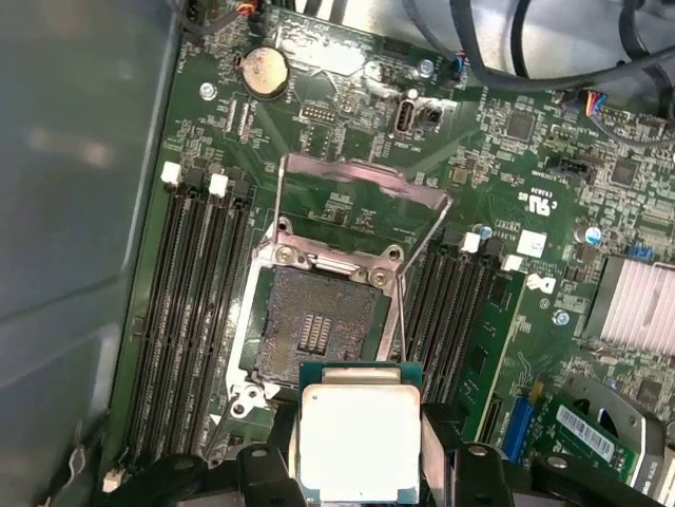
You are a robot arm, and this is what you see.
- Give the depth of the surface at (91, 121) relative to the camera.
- 138 mm.
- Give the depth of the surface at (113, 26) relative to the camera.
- 137 mm.
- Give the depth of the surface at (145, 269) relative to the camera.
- 198 mm.
